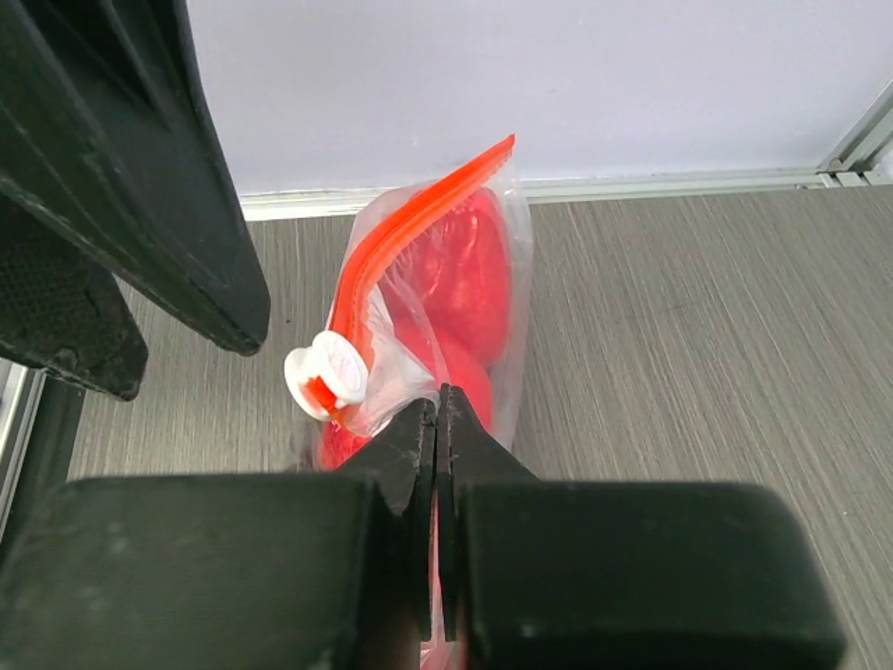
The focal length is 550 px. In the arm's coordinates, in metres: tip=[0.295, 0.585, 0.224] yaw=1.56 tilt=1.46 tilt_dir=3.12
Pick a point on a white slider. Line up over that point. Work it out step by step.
White slider: pixel (328, 374)
Going straight down, the gripper lands at: (414, 555)
Gap right in the image ~ -0.029 m
Gap up in the image ~ 0.003 m
Image right, in the arm's axes = (cos(yaw), sin(yaw)) = (cos(1.56), sin(1.56)) = (0.011, 1.000)
Image up, in the arm's axes = (-sin(yaw), cos(yaw)) = (-1.000, 0.011)
Move = gap right * image right + gap up * image up = -0.029 * (0.011, 1.000) + 0.003 * (-1.000, 0.011) = (-0.003, -0.029) m
New position = tip + move = (0.295, 0.585) + (-0.003, -0.029) = (0.292, 0.556) m
Length of the move = sqrt((-0.003)**2 + (-0.029)**2) = 0.029 m
Lined up to begin with (within 0.02 m)? 0.029 >= 0.02, so no
